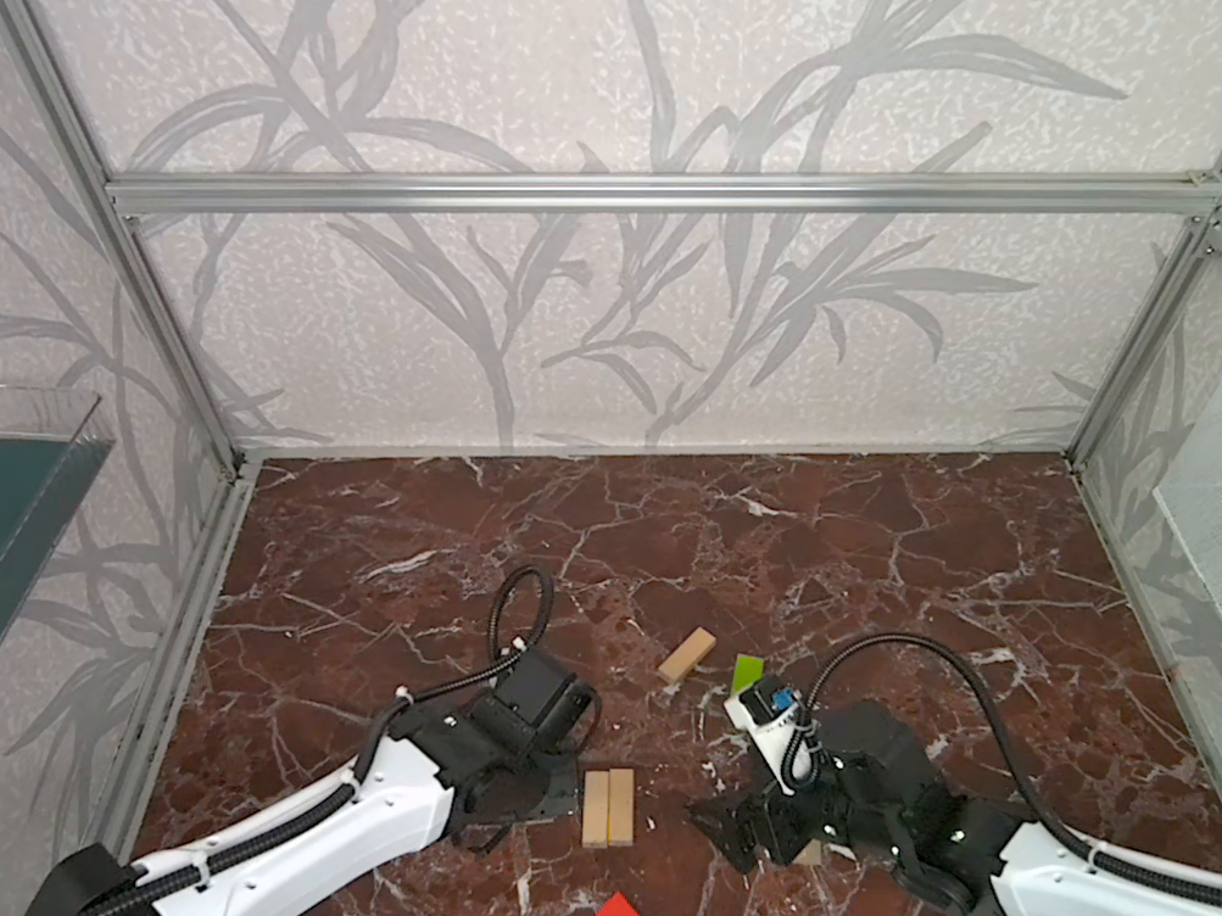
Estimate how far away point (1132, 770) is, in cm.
94.8
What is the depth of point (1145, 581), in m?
1.16
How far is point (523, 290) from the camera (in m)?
1.09
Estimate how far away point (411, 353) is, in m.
1.16
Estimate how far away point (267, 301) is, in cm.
108.7
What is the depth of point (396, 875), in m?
0.88
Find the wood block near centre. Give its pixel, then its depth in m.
(620, 787), 0.923 m
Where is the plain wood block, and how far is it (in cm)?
(595, 789), 91.7 cm
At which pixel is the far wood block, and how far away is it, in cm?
(690, 648), 103.3 cm
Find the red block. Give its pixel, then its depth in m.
(618, 915), 0.844 m
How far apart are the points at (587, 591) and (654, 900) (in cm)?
37.7
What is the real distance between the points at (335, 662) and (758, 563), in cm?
52.1
